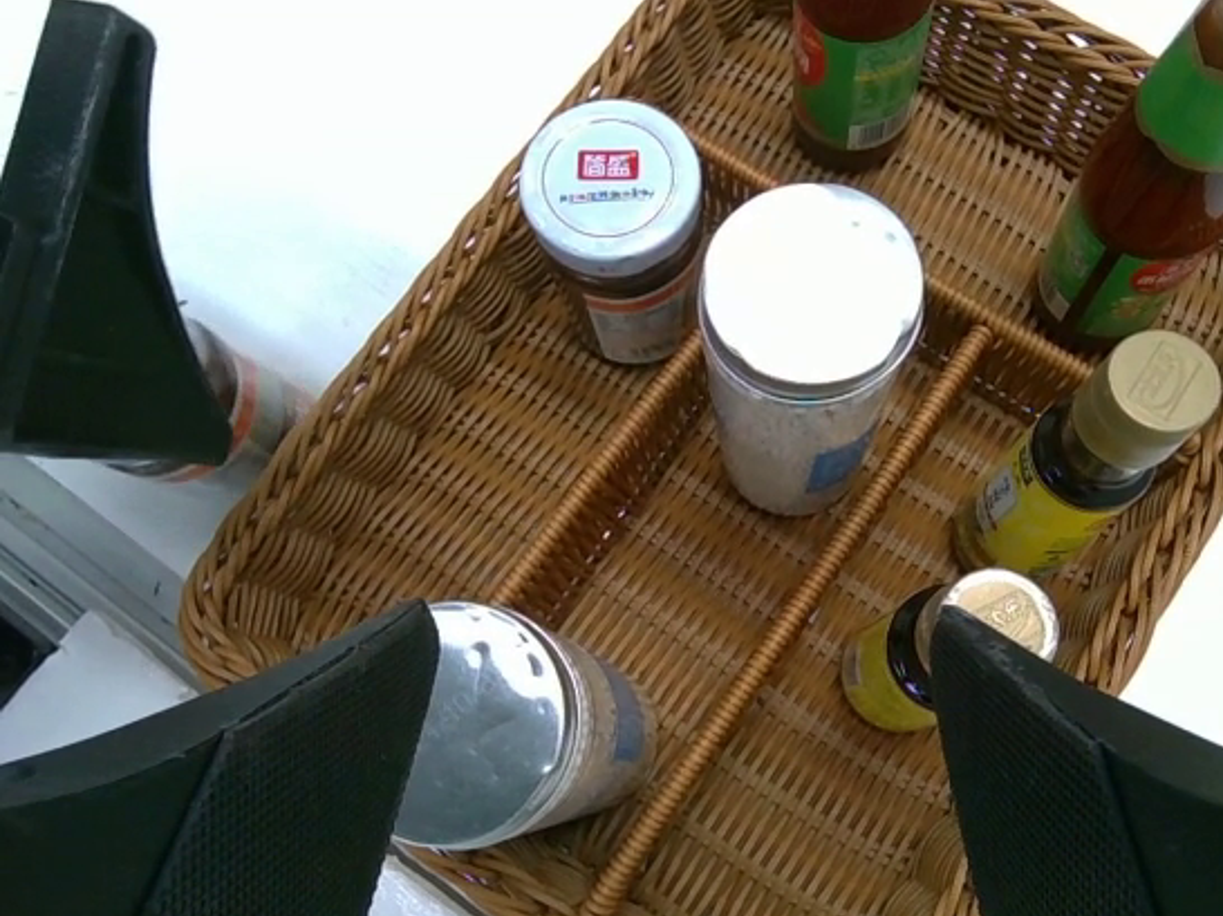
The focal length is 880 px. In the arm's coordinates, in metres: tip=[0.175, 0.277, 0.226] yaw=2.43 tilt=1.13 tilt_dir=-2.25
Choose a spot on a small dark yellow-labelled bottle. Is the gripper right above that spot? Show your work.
Small dark yellow-labelled bottle: pixel (888, 659)
Going straight down, the gripper lands at: (728, 684)
Gap right in the picture ≈ 0.048 m
Gap up in the picture ≈ 0.004 m
Picture right, in the arm's axes = (cos(yaw), sin(yaw)) = (cos(2.43), sin(2.43)) = (-0.757, 0.653)
Picture up, in the arm's axes = (-sin(yaw), cos(yaw)) = (-0.653, -0.757)
Move = gap right × picture right + gap up × picture up = 0.048 × (-0.757, 0.653) + 0.004 × (-0.653, -0.757) = (-0.039, 0.028) m
Goal = tip + move = (0.175, 0.277) + (-0.039, 0.028) = (0.136, 0.305) m
Distance to move = √((-0.039)² + 0.028²) = 0.048 m
Lined up (within 0.02 m)? 0.048 ≥ 0.02, so no
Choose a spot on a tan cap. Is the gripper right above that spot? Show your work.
Tan cap: pixel (1152, 393)
Going straight down, the gripper lands at: (728, 684)
Gap right in the picture ≈ 0.108 m
Gap up in the picture ≈ 0.065 m
Picture right, in the arm's axes = (cos(yaw), sin(yaw)) = (cos(2.43), sin(2.43)) = (-0.757, 0.653)
Picture up, in the arm's axes = (-sin(yaw), cos(yaw)) = (-0.653, -0.757)
Move = gap right × picture right + gap up × picture up = 0.108 × (-0.757, 0.653) + 0.065 × (-0.653, -0.757) = (-0.124, 0.021) m
Goal = tip + move = (0.175, 0.277) + (-0.124, 0.021) = (0.051, 0.298) m
Distance to move = √((-0.124)² + 0.021²) = 0.126 m
Lined up (within 0.02 m)? 0.126 ≥ 0.02, so no
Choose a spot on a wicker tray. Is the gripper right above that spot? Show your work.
Wicker tray: pixel (773, 905)
Going straight down, the gripper lands at: (728, 684)
Gap right in the picture ≈ 0.015 m
Gap up in the picture ≈ -0.079 m
Picture right, in the arm's axes = (cos(yaw), sin(yaw)) = (cos(2.43), sin(2.43)) = (-0.757, 0.653)
Picture up, in the arm's axes = (-sin(yaw), cos(yaw)) = (-0.653, -0.757)
Move = gap right × picture right + gap up × picture up = 0.015 × (-0.757, 0.653) + (-0.079) × (-0.653, -0.757) = (0.040, 0.070) m
Goal = tip + move = (0.175, 0.277) + (0.040, 0.070) = (0.215, 0.347) m
Distance to move = √(0.040² + 0.070²) = 0.081 m
Lined up (within 0.02 m)? 0.081 ≥ 0.02, so no
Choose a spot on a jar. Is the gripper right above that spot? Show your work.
Jar: pixel (610, 184)
Going straight down, the gripper lands at: (728, 684)
Gap right in the picture ≈ -0.039 m
Gap up in the picture ≈ 0.162 m
Picture right, in the arm's axes = (cos(yaw), sin(yaw)) = (cos(2.43), sin(2.43)) = (-0.757, 0.653)
Picture up, in the arm's axes = (-sin(yaw), cos(yaw)) = (-0.653, -0.757)
Move = gap right × picture right + gap up × picture up = -0.039 × (-0.757, 0.653) + 0.162 × (-0.653, -0.757) = (-0.076, -0.148) m
Goal = tip + move = (0.175, 0.277) + (-0.076, -0.148) = (0.099, 0.129) m
Distance to move = √((-0.076)² + (-0.148)²) = 0.166 m
Lined up (within 0.02 m)? 0.166 ≥ 0.02, so no
